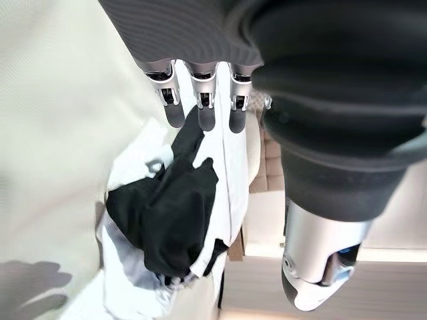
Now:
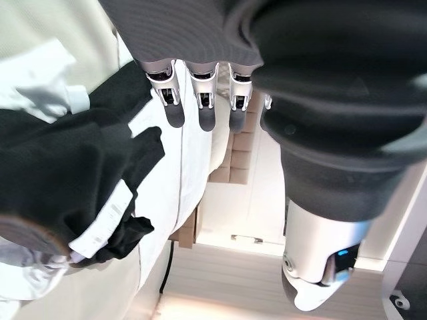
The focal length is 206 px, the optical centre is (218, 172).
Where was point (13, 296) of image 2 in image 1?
[149, 314]
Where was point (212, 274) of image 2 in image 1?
[266, 285]
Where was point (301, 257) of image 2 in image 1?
on the gripper
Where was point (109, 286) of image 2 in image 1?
[196, 302]
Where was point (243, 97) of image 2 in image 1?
on the gripper
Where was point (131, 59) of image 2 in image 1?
[189, 109]
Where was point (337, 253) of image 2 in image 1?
on the gripper
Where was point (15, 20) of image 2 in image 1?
[130, 111]
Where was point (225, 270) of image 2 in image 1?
[279, 279]
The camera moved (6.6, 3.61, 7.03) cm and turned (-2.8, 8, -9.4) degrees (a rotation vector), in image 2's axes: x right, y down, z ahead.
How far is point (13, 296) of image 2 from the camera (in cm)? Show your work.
Same point in image 1: (149, 314)
Lens distortion: too large to triangulate
Depth by eye ≈ 25.2 cm
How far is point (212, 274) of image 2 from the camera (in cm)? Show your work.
Same point in image 1: (266, 285)
Lens distortion: small
Without the rotation = (266, 285) rotated by (2.8, -8, 9.4) degrees = (218, 274)
Parallax in x = 218 − 212 = 6 px, too small to triangulate
Depth by eye ≈ 233.3 cm
